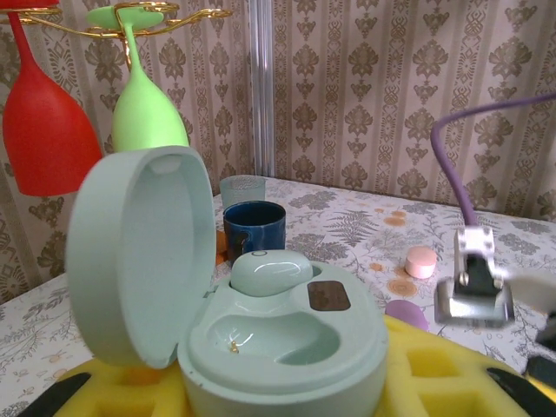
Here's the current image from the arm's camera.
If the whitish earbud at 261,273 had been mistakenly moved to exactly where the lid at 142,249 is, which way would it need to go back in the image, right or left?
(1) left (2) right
2
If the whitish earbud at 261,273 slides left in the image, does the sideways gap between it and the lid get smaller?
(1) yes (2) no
1
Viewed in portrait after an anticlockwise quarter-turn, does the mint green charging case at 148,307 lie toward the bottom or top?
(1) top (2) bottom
2
